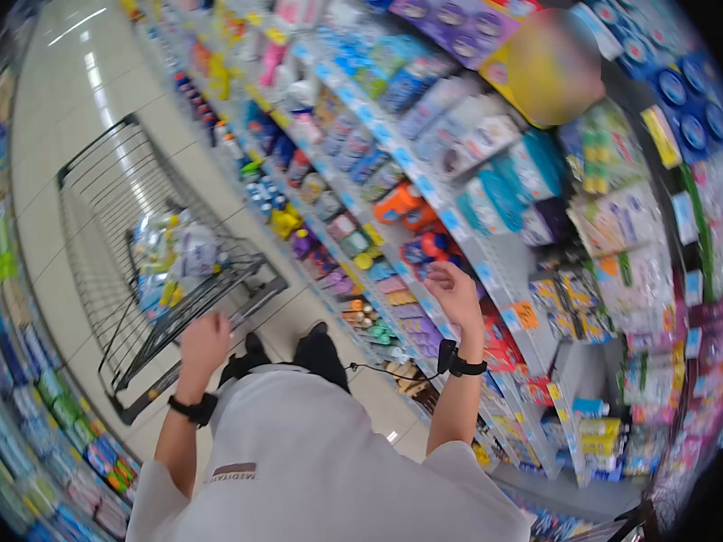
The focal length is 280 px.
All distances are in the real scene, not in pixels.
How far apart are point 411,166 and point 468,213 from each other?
0.164m

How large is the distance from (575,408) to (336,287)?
113.9 centimetres

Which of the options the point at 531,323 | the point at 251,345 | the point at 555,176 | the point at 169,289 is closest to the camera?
the point at 555,176

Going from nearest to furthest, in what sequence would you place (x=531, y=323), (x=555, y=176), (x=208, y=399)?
(x=208, y=399), (x=555, y=176), (x=531, y=323)

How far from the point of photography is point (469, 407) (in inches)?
17.29

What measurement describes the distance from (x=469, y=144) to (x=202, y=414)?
0.717 meters

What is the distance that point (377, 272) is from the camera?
3.678 feet

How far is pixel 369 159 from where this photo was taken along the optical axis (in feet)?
2.391

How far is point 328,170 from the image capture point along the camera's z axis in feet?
2.744

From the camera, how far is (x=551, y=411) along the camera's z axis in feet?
3.046

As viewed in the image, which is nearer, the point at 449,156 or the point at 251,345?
the point at 449,156

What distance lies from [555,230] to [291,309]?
1.266 meters

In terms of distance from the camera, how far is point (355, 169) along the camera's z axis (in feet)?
2.589

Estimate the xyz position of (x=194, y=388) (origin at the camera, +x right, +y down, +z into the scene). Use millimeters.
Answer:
(-274, 198, 371)

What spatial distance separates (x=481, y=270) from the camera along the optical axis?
0.627m

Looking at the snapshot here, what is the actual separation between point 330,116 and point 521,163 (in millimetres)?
552

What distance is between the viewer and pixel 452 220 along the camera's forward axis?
0.609 meters

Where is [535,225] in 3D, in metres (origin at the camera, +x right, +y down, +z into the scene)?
(0.464, -0.120, 0.626)

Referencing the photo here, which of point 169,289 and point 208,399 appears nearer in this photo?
point 208,399

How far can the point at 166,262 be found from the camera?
2.674ft

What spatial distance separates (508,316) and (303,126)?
0.811 meters

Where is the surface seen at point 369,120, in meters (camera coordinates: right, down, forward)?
(0.021, -0.347, 0.573)
